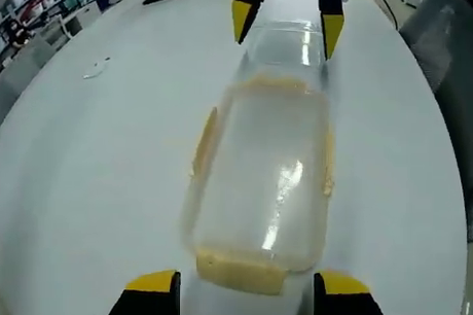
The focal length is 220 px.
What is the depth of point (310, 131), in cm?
19.6
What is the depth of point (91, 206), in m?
0.18
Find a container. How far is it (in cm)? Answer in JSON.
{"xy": [255, 209], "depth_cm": 16.6}
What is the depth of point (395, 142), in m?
0.18
